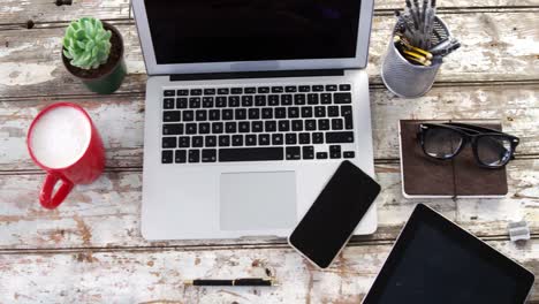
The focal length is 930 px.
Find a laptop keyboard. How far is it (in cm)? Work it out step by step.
Position in the image: (258, 123)
Edge pixels: (164, 128), (352, 121)
Span in pixels = sqrt((352 - 164)^2 + (128 - 121)^2) = 188 px
Physical span: about 26.2 cm
Depth = focal length * physical span / span in pixels = 930 * 26.2 / 188 = 129.6 cm
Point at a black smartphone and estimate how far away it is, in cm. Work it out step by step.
Position in the image: (334, 214)
Edge pixels: (305, 257), (363, 172)
Span in pixels = sqrt((363 - 305)^2 + (257 - 172)^2) = 103 px
Physical span: about 13.9 cm
Depth = focal length * physical span / span in pixels = 930 * 13.9 / 103 = 125.5 cm
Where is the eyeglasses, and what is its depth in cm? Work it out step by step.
Position in the image: (463, 135)
Edge pixels: (418, 135), (514, 150)
Span in pixels = sqrt((514 - 418)^2 + (150 - 135)^2) = 97 px
Physical span: about 13.3 cm
Depth = focal length * physical span / span in pixels = 930 * 13.3 / 97 = 127.5 cm
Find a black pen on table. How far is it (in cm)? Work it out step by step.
Position in the image: (232, 282)
Edge pixels: (183, 282), (275, 281)
Span in pixels = sqrt((275 - 183)^2 + (282 - 281)^2) = 92 px
Physical span: about 12.4 cm
Depth = focal length * physical span / span in pixels = 930 * 12.4 / 92 = 125.3 cm
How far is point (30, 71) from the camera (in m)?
1.35
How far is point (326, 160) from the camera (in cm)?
127.1
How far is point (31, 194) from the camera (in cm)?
129.7
